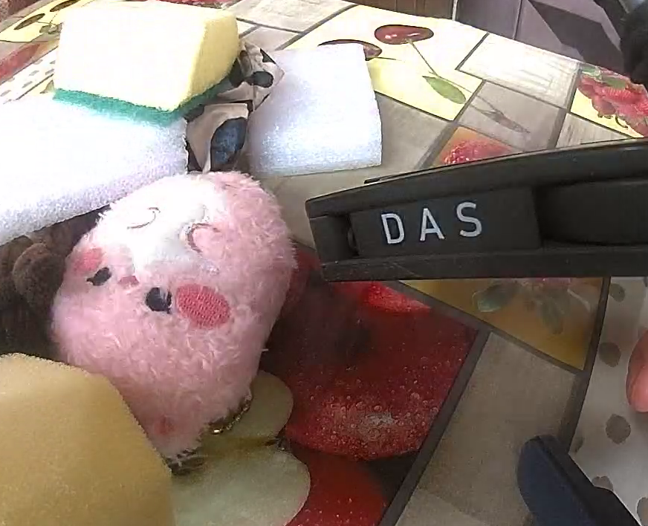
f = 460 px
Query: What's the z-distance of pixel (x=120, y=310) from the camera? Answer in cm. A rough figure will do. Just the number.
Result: 9
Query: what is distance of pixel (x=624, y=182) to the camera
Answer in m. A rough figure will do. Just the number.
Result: 0.05
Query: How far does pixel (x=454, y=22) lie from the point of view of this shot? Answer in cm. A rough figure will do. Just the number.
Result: 28
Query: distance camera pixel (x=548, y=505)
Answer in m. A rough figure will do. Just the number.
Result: 0.08
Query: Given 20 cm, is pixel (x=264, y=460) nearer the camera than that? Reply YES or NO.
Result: YES
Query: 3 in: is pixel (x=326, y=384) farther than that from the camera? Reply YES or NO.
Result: YES
